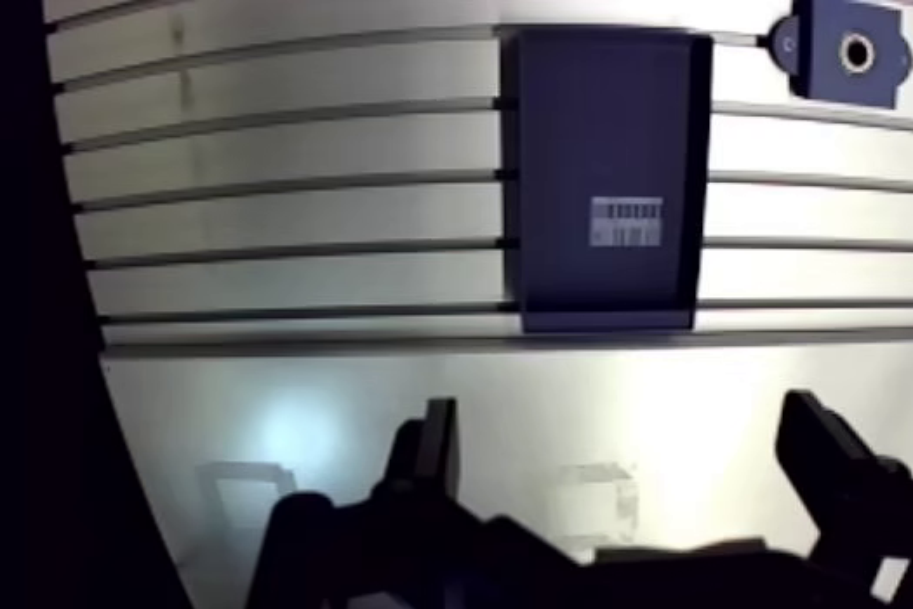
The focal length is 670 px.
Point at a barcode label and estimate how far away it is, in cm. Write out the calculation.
Location: (626, 220)
Edges: (590, 221), (661, 221)
Span in pixels = 661 - 590 = 71 px
Actual span ~ 5.1 cm
Distance from the camera = focal length * actual span / span in pixels = 670 * 5.1 / 71 = 48.1 cm
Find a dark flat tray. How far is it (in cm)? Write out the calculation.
Location: (571, 138)
Edges: (505, 179), (705, 179)
Span in pixels = 705 - 505 = 200 px
Actual span ~ 13.8 cm
Distance from the camera = focal length * actual span / span in pixels = 670 * 13.8 / 200 = 46.2 cm
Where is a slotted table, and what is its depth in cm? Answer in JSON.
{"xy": [293, 209], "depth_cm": 46.1}
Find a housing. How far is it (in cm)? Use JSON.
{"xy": [839, 54], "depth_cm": 38.6}
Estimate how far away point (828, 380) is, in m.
0.514
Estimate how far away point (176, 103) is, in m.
0.423
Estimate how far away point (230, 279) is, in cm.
48.3
